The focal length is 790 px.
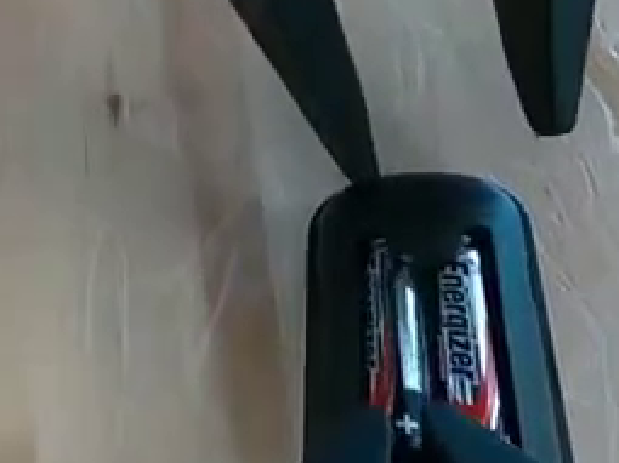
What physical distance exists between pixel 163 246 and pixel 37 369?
1.27 inches

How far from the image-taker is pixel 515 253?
12.7cm

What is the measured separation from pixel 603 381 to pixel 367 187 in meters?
0.051

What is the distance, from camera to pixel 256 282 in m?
0.145

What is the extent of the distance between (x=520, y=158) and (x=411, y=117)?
0.082ft

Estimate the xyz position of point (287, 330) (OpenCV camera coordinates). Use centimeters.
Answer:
(-0.4, 1.8, 13.8)

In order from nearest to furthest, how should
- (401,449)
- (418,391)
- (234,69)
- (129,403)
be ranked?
1. (401,449)
2. (418,391)
3. (129,403)
4. (234,69)

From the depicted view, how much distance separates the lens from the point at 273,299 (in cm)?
14.2

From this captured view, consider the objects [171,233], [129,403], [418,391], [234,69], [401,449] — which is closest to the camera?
[401,449]

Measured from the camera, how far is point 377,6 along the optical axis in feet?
0.635

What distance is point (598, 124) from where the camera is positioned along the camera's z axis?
16.4cm

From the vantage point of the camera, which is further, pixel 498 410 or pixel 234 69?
pixel 234 69

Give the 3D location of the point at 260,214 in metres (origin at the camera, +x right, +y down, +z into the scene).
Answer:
(-0.009, -0.003, 0.155)

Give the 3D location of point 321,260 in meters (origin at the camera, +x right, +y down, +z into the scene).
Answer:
(0.002, 0.005, 0.130)

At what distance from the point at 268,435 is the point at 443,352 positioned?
0.033 meters

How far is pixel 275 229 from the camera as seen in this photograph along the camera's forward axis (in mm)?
152

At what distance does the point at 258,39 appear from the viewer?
0.422 feet

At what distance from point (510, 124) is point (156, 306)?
0.267ft

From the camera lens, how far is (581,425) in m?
0.122

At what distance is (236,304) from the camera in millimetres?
142

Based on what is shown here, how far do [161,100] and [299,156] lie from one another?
0.036m

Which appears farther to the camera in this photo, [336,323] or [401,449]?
[336,323]
